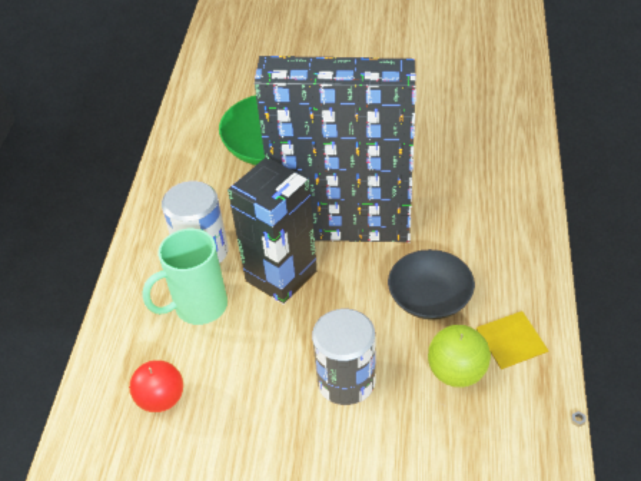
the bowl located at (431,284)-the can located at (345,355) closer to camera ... the can
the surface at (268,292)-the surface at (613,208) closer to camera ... the surface at (268,292)
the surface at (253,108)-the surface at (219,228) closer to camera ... the surface at (219,228)
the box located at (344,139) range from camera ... 1.074m
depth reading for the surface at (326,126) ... 1.061m
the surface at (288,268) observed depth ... 1.114m
